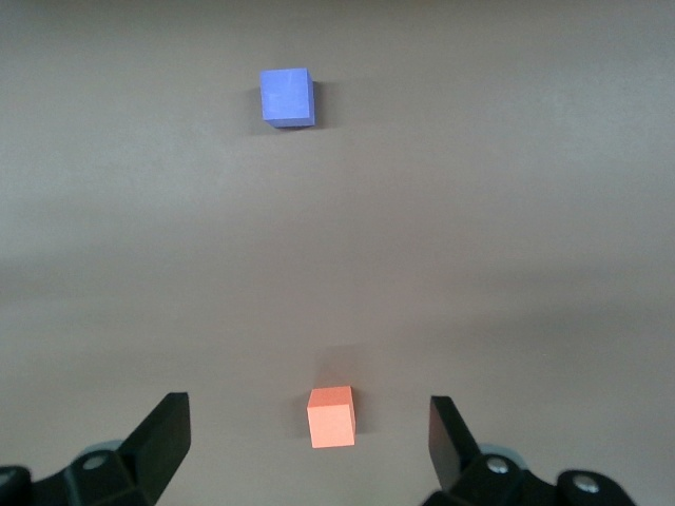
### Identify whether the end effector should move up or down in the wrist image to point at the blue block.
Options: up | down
up

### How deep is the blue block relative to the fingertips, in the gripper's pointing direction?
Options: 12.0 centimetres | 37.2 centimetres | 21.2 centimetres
37.2 centimetres

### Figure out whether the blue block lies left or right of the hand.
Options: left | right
left

